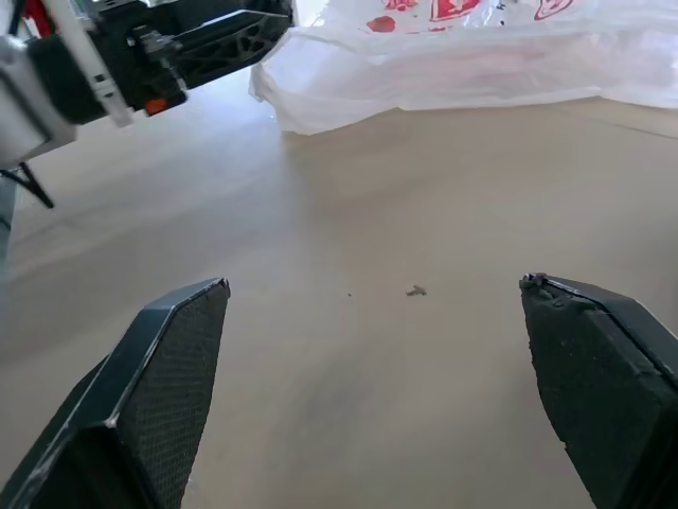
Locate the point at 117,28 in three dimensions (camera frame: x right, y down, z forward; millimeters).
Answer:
(-105, -110, 200)

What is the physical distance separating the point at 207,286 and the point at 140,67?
0.171m

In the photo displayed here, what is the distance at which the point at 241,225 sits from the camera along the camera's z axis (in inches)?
8.99

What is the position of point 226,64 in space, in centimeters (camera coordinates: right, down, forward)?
(-5.8, -10.3, 22.6)

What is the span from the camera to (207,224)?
0.236 meters

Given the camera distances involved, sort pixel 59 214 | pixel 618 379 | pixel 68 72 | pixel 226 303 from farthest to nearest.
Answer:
pixel 59 214 → pixel 68 72 → pixel 226 303 → pixel 618 379

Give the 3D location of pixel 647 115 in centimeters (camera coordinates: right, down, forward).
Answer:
(17.4, -7.7, 22.9)

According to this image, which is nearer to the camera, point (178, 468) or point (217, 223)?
point (178, 468)

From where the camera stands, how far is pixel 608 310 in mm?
72

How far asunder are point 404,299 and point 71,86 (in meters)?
0.191

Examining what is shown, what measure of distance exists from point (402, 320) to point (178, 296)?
0.292 ft

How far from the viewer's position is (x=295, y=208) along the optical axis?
0.229 meters

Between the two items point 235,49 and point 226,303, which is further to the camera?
point 235,49

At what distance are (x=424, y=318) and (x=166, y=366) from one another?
3.99 inches

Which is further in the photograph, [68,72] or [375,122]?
[375,122]

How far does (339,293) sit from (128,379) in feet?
0.373

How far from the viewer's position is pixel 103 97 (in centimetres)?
20.8

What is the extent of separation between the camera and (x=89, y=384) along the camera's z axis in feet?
0.199

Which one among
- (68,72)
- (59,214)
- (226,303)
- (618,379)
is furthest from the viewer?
(59,214)

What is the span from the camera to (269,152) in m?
0.283

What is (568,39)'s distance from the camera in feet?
0.799

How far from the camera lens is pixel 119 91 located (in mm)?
209
